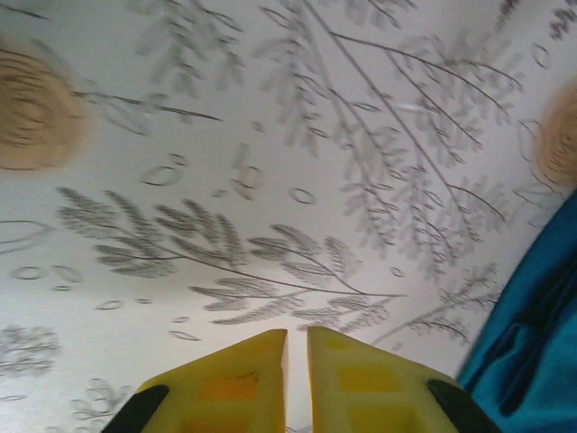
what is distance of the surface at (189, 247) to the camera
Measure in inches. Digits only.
3.9
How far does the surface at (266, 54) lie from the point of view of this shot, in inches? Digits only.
3.5
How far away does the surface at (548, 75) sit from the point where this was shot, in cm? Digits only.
11.6
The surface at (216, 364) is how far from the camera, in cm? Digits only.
7.2
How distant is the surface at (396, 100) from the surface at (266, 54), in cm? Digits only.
4.0
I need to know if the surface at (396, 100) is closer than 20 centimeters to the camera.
yes
